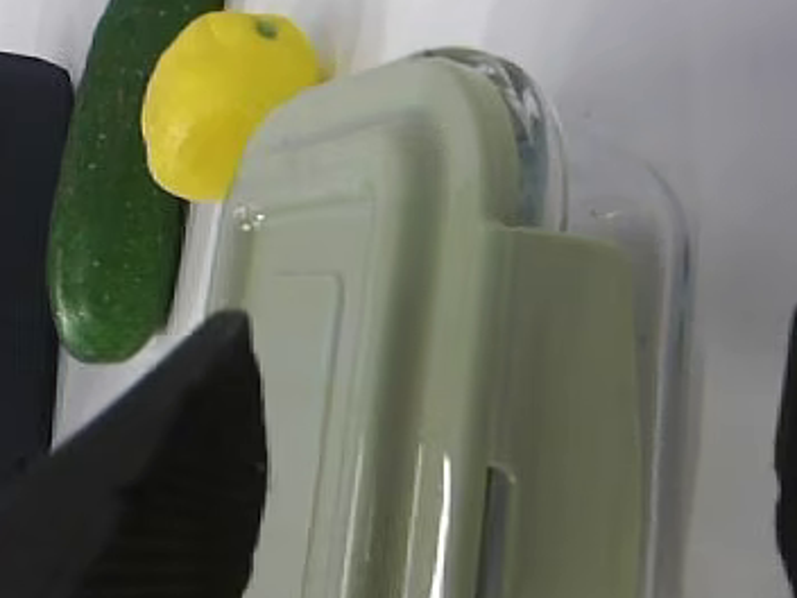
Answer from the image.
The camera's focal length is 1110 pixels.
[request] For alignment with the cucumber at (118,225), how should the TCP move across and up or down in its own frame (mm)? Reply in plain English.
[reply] To line the gripper up with the cucumber at (118,225) in its own frame, it should move 134 mm to the left and 113 mm down.
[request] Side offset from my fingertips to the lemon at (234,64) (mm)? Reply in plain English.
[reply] In the left-right direction, the lemon at (234,64) is displaced from the claw by 74 mm to the left.
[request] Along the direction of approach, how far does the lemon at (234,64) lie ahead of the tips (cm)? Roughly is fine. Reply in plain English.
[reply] Looking down the gripper's axis, the fingertips are behind the lemon at (234,64) by 19 cm.
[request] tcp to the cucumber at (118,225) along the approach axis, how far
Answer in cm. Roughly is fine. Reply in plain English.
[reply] The forward offset of the cucumber at (118,225) from the gripper's fingertips along the tool axis is 25 cm.
